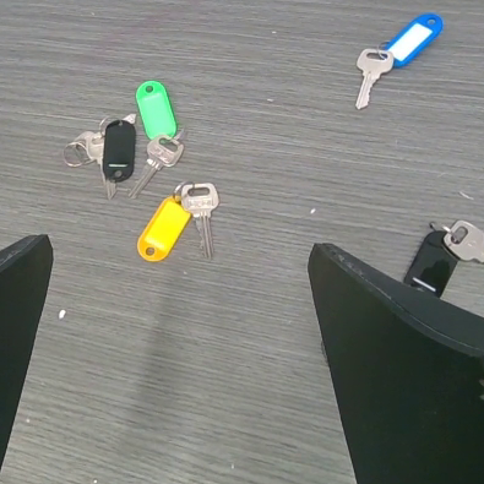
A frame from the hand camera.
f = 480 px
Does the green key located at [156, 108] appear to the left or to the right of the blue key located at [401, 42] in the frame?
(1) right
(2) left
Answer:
2
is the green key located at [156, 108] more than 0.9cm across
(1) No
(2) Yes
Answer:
2
